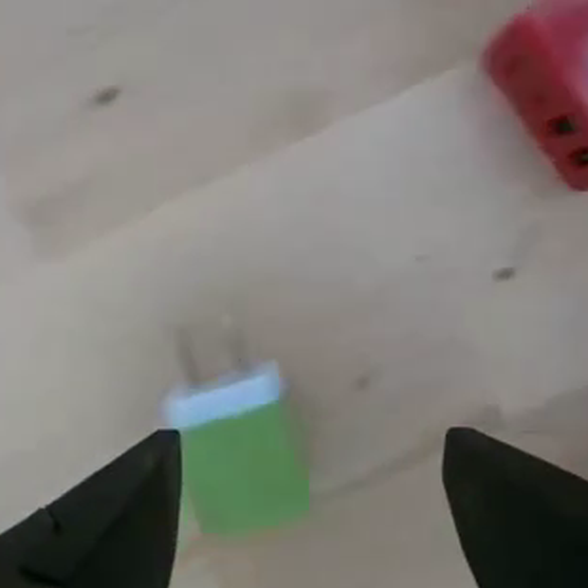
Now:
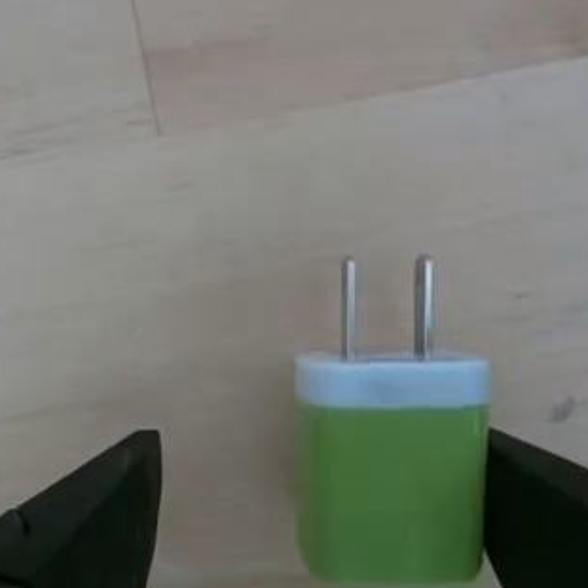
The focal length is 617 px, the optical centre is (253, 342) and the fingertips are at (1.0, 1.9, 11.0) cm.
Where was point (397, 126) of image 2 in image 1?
[199, 216]
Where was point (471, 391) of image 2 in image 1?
[265, 395]
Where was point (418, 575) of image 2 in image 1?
[273, 514]
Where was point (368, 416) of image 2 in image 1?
[211, 426]
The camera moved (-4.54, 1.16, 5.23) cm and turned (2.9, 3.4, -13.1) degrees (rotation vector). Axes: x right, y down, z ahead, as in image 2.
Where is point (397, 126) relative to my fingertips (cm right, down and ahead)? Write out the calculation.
Same point in image 1: (199, 216)
Lens distortion: small
Corrected for the turn = (199, 216) rotated by (-2.9, -3.4, 13.1) degrees = (189, 234)
Disparity in x = 189 - 397 = -208 px
Pixels from centre = 189 - 253 = -64 px
Depth = (focal length · move right - pixels from centre · move ahead) / disparity = (617 · (-4.54) - (-64) · 5.23) / (-208) = (-2801.18 - (-334.72)) / (-208) = -2466.46 / (-208) = 11.9 cm
Right of the camera = (x - centre x) · depth / focal length = (397 - 253) · 11.9 / 617 = 2.8 cm
Down from the camera = (y - centre y) · depth / focal length = (126 - 342) · 11.9 / 617 = -4.2 cm
From the fingertips = (right, down, depth) - fingertips = (2.8, -4.2, 11.9) - (1.0, 1.9, 11.0) = (1.8, -6.1, 0.9) cm
Would closing now pinch that exact spot? no
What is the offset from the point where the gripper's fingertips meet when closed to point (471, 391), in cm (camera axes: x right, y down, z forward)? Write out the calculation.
Same point in image 1: (265, 395)
Lens distortion: small
Corrected for the turn = (265, 395) rotated by (-2.9, -3.4, 13.1) degrees = (213, 424)
Disparity in x = 213 - 471 = -258 px
Pixels from centre = 213 - 253 = -40 px
Depth = (focal length · move right - pixels from centre · move ahead) / disparity = (617 · (-4.54) - (-40) · 5.23) / (-258) = (-2801.18 - (-209.2)) / (-258) = -2591.98 / (-258) = 10.0 cm
Right of the camera = (x - centre x) · depth / focal length = (471 - 253) · 10.0 / 617 = 3.5 cm
Down from the camera = (y - centre y) · depth / focal length = (391 - 342) · 10.0 / 617 = 0.8 cm
From the fingertips = (right, down, depth) - fingertips = (3.5, 0.8, 10.0) - (1.0, 1.9, 11.0) = (2.5, -1.1, -1.0) cm
Would closing now pinch that exact spot? maybe
